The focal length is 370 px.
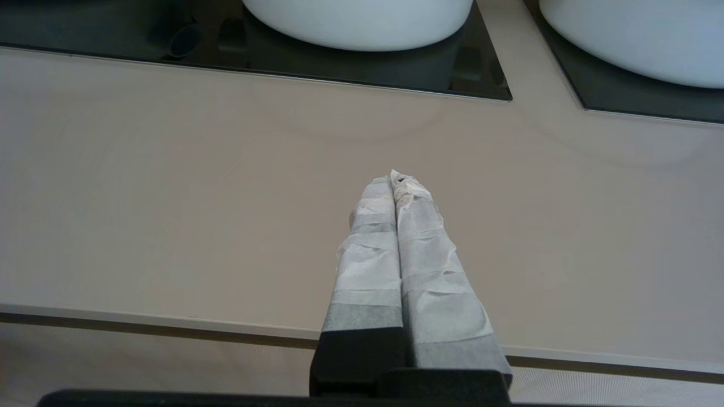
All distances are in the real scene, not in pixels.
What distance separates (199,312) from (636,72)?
1.736ft

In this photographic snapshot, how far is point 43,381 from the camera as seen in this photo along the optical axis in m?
0.238

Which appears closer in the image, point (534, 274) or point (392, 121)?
point (534, 274)

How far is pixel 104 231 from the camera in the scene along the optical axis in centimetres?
26.4

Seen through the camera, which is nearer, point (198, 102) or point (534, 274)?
point (534, 274)

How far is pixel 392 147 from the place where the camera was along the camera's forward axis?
0.338 m

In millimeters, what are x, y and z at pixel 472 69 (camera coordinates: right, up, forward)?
(127, 160, 426)

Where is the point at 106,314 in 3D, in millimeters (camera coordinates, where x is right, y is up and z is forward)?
(-164, -69, 229)

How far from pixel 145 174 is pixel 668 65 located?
552mm

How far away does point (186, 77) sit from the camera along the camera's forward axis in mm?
383

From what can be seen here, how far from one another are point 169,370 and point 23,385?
9.9 centimetres

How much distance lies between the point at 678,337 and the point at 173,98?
0.463 m

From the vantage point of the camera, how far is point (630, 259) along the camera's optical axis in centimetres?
28.0

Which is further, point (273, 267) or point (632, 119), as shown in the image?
point (632, 119)

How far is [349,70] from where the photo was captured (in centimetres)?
40.8

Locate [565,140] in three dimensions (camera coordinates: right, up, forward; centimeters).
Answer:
(20.1, 6.4, 36.1)

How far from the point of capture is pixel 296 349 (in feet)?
0.755

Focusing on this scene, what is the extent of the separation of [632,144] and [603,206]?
0.105 m

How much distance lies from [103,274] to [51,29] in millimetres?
361

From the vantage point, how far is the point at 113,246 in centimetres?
25.7

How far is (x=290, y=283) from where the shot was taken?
0.818 feet
